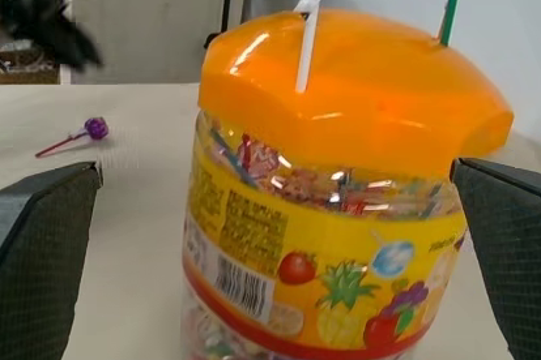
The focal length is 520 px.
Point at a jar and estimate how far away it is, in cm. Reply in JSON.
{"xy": [323, 232], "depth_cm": 20.7}
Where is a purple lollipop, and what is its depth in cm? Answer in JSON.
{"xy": [94, 128], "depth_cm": 57.3}
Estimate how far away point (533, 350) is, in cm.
7.5
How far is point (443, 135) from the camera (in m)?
0.193
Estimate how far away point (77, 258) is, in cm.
8.9
